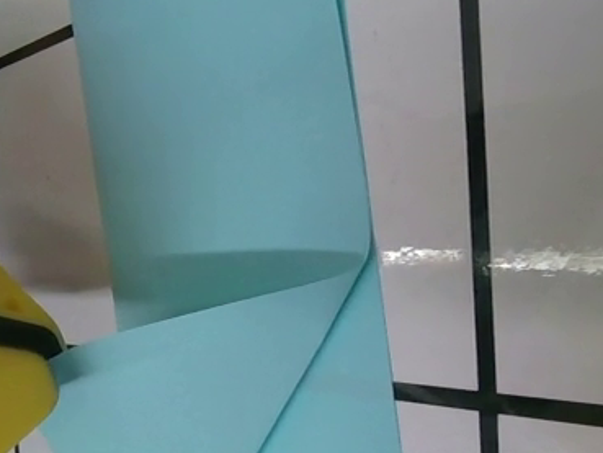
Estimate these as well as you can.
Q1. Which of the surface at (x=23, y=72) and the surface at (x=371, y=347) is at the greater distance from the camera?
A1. The surface at (x=23, y=72).

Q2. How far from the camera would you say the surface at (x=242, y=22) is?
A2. 15.8 cm.

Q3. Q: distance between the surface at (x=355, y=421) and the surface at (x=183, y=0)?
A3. 11.3 cm.

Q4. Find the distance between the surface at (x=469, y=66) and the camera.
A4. 11.9 cm.

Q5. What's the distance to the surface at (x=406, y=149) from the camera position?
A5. 12.9 cm.

